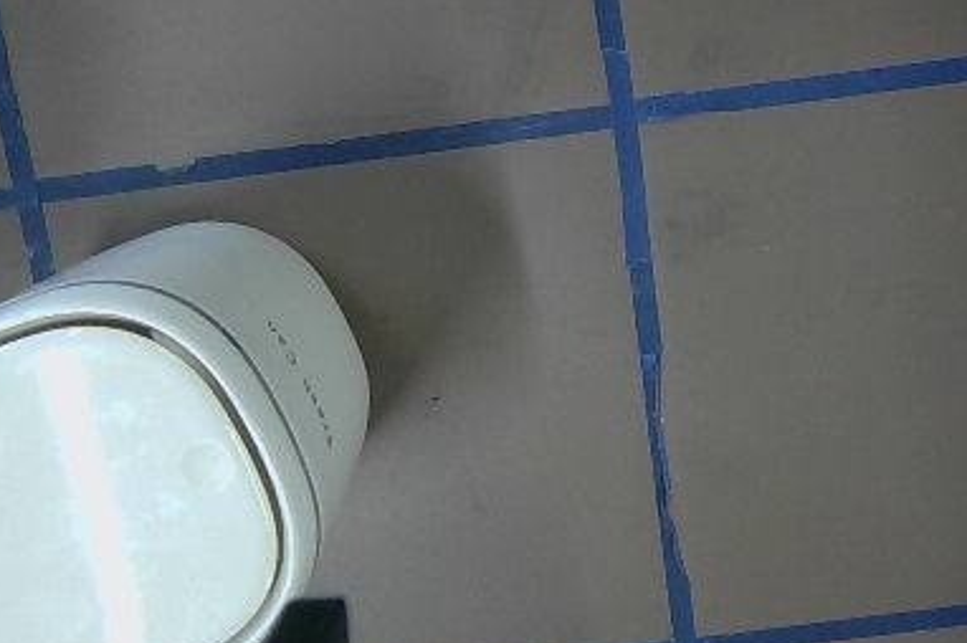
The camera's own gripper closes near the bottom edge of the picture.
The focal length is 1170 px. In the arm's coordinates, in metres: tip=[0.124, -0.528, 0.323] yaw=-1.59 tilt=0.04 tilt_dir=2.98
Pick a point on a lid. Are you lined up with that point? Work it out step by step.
Lid: pixel (69, 494)
Going straight down, the gripper lands at: (649, 234)
Error right in the picture ≈ -0.179 m
Error up in the picture ≈ -0.054 m
Picture right, in the arm's axes = (cos(yaw), sin(yaw)) = (cos(-1.59), sin(-1.59)) = (-0.019, -1.000)
Picture up, in the arm's axes = (-sin(yaw), cos(yaw)) = (1.000, -0.019)
Move = error right · picture right + error up · picture up = -0.179 · (-0.019, -1.000) + (-0.054) · (1.000, -0.019) = (-0.051, 0.180) m
Target = tip + move = (0.124, -0.528) + (-0.051, 0.180) = (0.073, -0.348) m
Distance to move = √((-0.051)² + 0.180²) = 0.187 m
Lined up (within 0.02 m)? 0.187 ≥ 0.02, so no
